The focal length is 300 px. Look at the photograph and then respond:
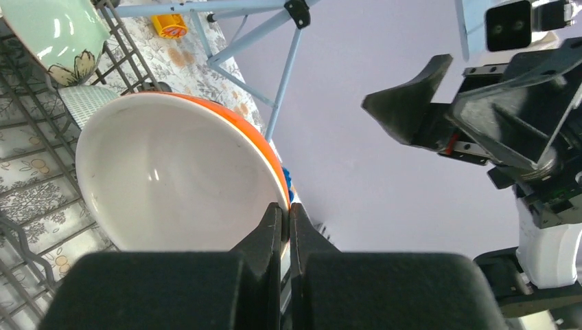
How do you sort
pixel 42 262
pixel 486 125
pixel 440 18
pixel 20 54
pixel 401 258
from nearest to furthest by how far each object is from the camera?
pixel 401 258 < pixel 486 125 < pixel 42 262 < pixel 20 54 < pixel 440 18

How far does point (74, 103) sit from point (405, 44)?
0.685 m

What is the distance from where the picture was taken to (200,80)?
0.590 m

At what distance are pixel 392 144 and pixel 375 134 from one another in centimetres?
5.3

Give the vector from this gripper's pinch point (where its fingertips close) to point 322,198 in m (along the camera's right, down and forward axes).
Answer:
(0.090, 0.070, 0.722)

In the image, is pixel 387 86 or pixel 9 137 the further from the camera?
pixel 387 86

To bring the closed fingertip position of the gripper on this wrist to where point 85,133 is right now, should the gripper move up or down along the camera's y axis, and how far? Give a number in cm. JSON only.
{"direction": "up", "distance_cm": 3.6}

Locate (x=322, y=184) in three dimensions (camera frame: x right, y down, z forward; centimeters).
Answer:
(8.8, 4.7, 85.9)

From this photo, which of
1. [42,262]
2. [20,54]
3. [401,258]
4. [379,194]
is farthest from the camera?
[379,194]

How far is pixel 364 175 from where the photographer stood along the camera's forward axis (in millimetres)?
818

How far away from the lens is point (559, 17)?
250 mm

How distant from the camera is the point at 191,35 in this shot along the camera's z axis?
0.621 m

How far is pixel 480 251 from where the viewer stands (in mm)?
786

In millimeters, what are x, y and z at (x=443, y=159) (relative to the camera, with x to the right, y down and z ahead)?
(384, -21, 749)

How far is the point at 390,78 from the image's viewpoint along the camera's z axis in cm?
73.0

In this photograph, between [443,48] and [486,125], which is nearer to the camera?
[486,125]

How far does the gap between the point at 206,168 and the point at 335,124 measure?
0.659m

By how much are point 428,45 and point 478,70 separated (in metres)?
0.466

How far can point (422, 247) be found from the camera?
82.8 cm

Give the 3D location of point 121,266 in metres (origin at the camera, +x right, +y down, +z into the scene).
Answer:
(-0.019, 0.011, 0.033)

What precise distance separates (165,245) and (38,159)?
20.1cm

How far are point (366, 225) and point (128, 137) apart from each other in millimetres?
784

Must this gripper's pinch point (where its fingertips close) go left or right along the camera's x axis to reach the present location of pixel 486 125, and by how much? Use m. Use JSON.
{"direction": "right", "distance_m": 0.134}

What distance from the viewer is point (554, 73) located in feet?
0.658

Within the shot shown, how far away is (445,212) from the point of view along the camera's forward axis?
2.566 ft

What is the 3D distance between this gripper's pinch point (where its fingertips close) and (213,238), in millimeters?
66

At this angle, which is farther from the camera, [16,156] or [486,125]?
[16,156]
